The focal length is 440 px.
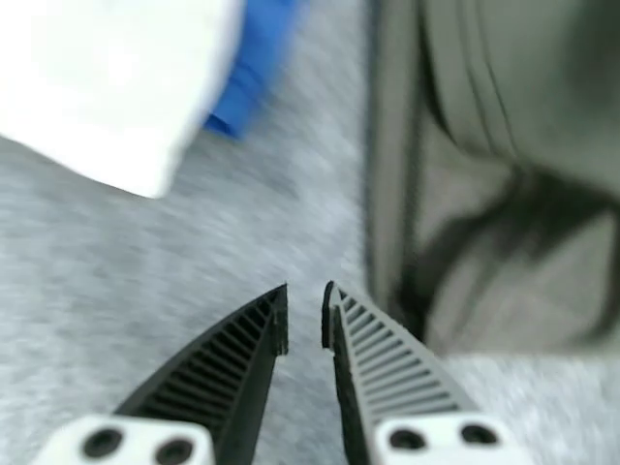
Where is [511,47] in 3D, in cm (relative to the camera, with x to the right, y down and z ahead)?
(6.3, -5.4, 13.3)

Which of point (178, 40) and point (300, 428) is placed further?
point (300, 428)

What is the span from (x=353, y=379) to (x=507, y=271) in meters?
0.083

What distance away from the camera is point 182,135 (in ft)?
0.452

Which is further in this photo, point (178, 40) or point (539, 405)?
point (539, 405)

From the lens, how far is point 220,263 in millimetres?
155

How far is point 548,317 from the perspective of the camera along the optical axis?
150 millimetres

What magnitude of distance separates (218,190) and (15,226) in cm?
7.5

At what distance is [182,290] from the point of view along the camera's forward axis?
158 millimetres

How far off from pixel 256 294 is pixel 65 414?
3.52 inches

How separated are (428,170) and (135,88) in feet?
0.309

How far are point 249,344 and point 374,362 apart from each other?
0.031 metres

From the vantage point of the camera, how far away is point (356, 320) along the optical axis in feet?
0.359

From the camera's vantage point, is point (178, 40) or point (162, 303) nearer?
point (178, 40)

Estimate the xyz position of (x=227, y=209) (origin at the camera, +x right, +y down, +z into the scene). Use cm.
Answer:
(-2.6, -0.6, 15.1)

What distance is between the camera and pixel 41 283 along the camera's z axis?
0.161 metres

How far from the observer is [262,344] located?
0.355 ft

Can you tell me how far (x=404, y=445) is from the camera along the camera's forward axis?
0.074m

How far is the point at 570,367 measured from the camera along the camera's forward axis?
0.158 metres

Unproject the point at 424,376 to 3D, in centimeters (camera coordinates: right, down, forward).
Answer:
(2.5, 3.0, 8.9)

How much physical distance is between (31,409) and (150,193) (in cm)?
10.1
